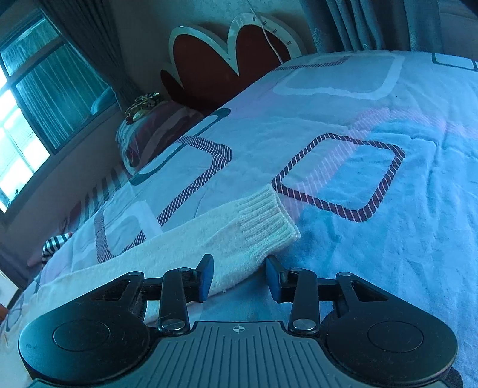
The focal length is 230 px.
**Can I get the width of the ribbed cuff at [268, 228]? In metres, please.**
From the image, the width of the ribbed cuff at [268, 228] is estimated at 0.041 metres.

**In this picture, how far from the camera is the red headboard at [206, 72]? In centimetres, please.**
The red headboard at [206, 72] appears at a camera distance of 109.6 centimetres.

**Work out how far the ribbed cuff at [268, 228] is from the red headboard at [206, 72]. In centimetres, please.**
In the real scene, the ribbed cuff at [268, 228] and the red headboard at [206, 72] are separated by 121.8 centimetres, point to point.

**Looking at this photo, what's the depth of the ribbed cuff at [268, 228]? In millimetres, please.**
The distance between the lens and the ribbed cuff at [268, 228] is 181 millimetres.

